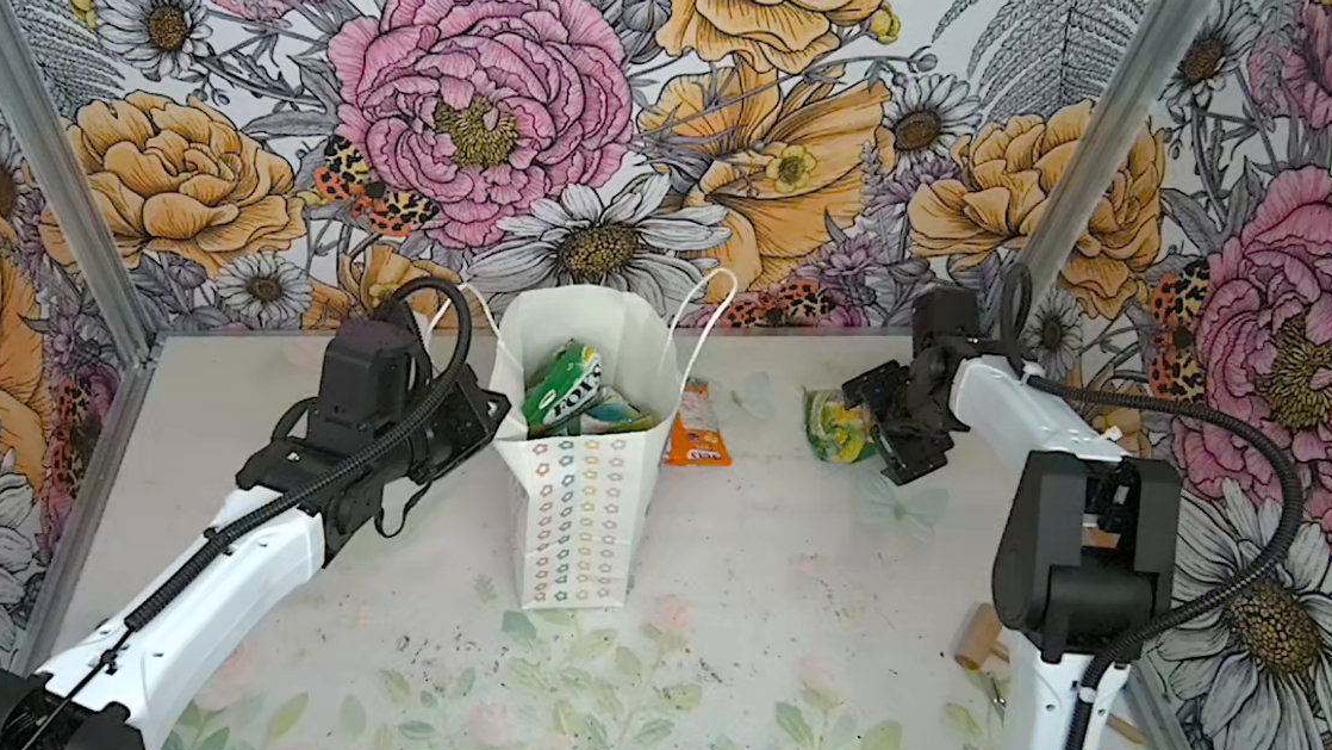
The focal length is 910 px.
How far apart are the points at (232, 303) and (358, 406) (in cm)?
68.9
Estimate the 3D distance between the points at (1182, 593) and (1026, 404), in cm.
42.2
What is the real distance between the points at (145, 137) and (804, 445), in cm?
86.0
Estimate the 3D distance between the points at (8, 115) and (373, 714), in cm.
74.5
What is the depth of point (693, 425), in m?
1.108
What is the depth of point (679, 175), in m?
1.088
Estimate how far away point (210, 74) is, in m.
0.985
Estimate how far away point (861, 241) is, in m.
1.164
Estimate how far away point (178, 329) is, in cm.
126.7
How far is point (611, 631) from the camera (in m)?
0.957
